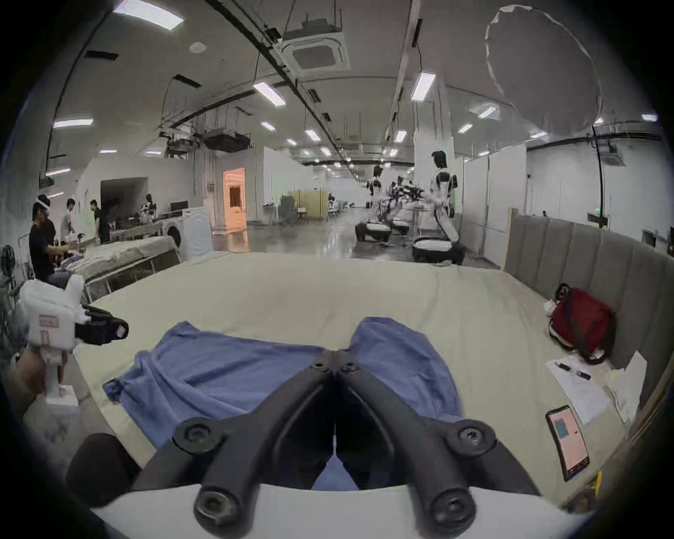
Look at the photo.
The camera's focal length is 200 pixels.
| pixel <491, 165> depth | 226 centimetres. |
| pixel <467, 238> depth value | 329 centimetres. |
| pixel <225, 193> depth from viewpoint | 671 centimetres. |
